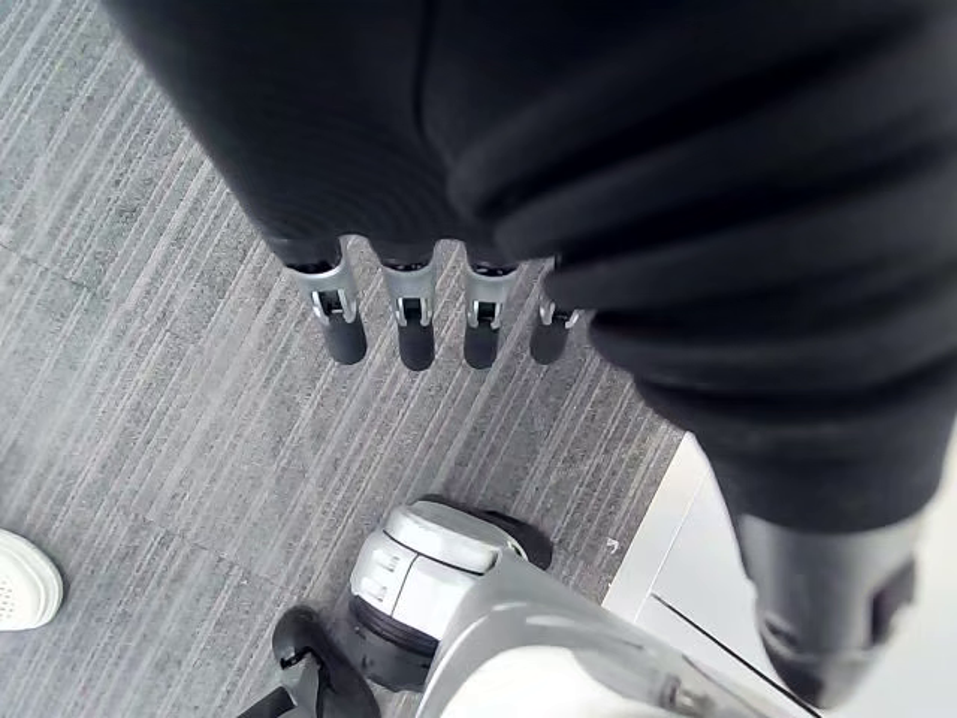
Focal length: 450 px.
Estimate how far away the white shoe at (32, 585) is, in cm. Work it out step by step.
Actual size ≈ 10.1 cm
Endpoints: (32, 543), (32, 628)
Apparent size = 628 − 543 = 85 px
Depth = focal length × actual size / apparent size = 450 × 10.1 / 85 = 53.5 cm
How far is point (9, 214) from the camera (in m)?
0.527
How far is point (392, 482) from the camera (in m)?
0.560
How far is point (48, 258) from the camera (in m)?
0.533
